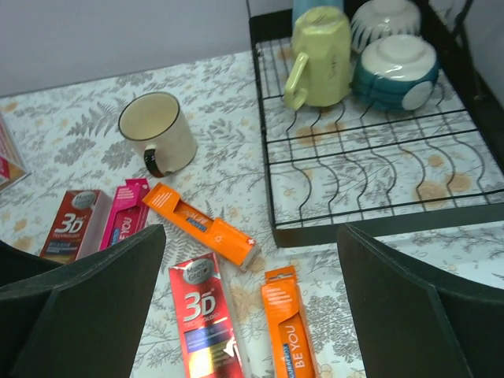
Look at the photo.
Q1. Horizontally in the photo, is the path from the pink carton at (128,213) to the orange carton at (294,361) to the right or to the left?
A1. right

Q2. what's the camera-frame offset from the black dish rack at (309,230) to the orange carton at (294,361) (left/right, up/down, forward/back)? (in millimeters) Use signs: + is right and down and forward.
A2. (-16, +126, -17)

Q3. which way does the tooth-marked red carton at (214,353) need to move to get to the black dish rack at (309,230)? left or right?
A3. right

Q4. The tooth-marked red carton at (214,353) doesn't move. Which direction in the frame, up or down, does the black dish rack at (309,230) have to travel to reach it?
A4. down

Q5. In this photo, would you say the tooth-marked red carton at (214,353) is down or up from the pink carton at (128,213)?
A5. down

